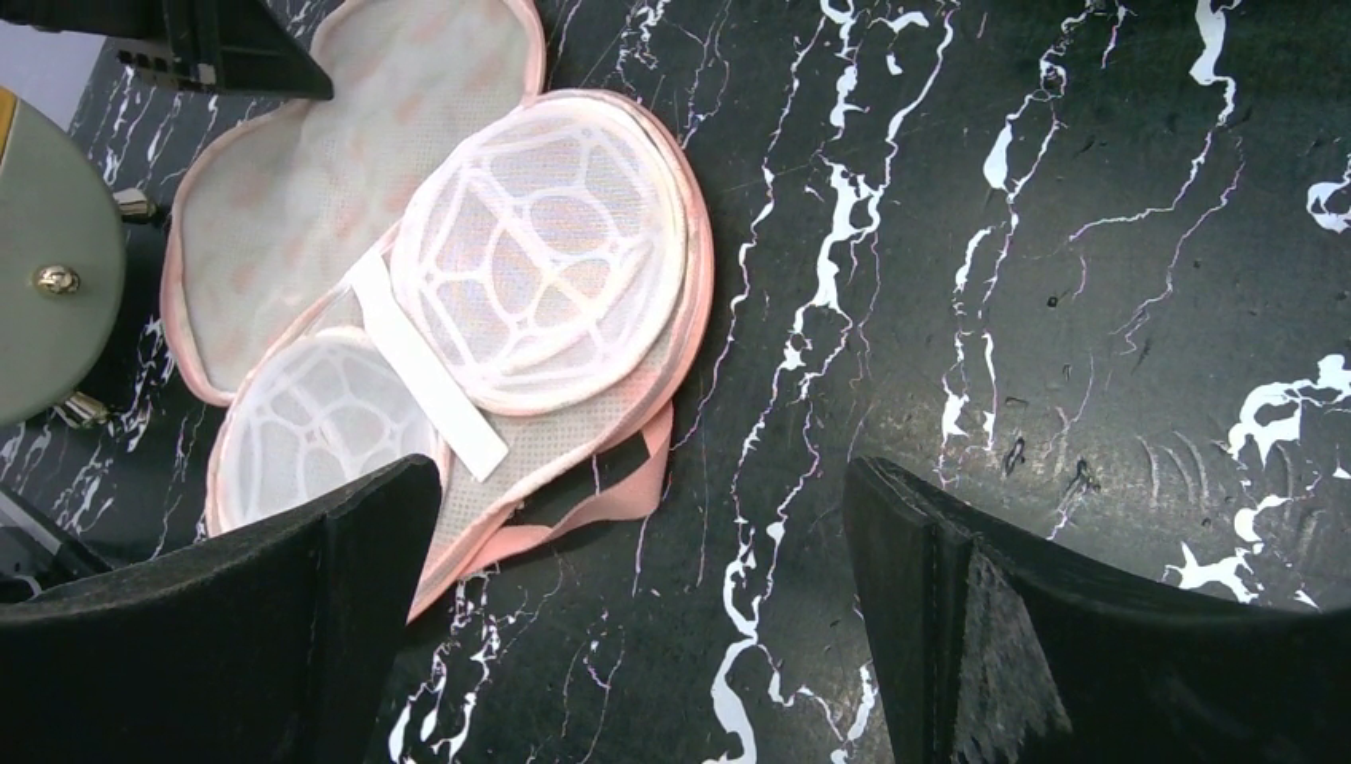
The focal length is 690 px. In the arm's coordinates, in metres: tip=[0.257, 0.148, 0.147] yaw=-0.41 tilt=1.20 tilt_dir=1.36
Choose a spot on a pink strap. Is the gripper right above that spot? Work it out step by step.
Pink strap: pixel (626, 502)
Where the gripper would land: (801, 517)
Error right in the image ≈ -0.075 m
Error up in the image ≈ 0.009 m
Image right, in the arm's axes = (cos(yaw), sin(yaw)) = (cos(-0.41), sin(-0.41)) = (0.917, -0.399)
Image up, in the arm's axes = (-sin(yaw), cos(yaw)) = (0.399, 0.917)
Move = error right × image right + error up × image up = -0.075 × (0.917, -0.399) + 0.009 × (0.399, 0.917) = (-0.065, 0.038) m
Target = tip + move = (0.257, 0.148) + (-0.065, 0.038) = (0.192, 0.186) m
Length of the move = √((-0.065)² + 0.038²) = 0.075 m
Lined up (within 0.02 m)? 0.075 ≥ 0.02, so no
